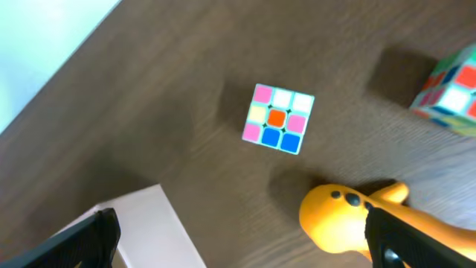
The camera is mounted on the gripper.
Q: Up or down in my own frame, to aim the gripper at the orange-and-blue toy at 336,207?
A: down
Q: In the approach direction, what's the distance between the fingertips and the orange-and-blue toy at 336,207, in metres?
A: 0.091
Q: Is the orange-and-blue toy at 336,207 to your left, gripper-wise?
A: Nope
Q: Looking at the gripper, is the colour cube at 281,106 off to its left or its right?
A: right
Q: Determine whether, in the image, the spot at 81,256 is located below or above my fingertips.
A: Below
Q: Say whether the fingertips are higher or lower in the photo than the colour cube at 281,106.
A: Lower
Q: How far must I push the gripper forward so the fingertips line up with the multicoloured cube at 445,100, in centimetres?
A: 11.3
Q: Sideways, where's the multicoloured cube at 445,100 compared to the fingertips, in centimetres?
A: right by 16.6
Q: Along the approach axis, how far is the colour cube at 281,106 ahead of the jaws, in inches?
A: 5.7
